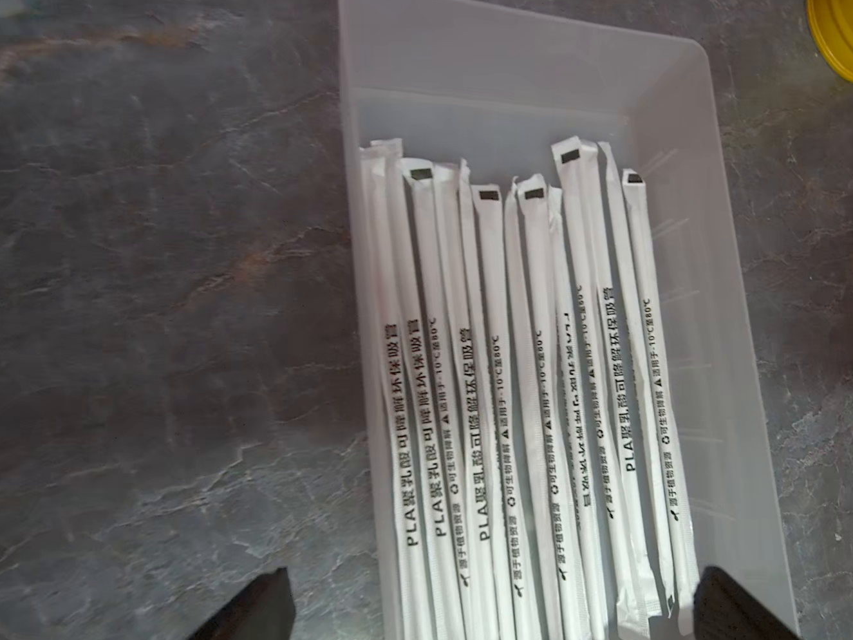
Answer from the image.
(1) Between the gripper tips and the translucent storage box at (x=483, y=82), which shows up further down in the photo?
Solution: the gripper tips
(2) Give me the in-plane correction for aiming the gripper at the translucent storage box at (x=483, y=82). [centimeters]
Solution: left 0.3 cm, then up 10.0 cm
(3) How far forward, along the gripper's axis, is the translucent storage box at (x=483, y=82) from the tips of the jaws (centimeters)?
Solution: roughly 19.0 cm
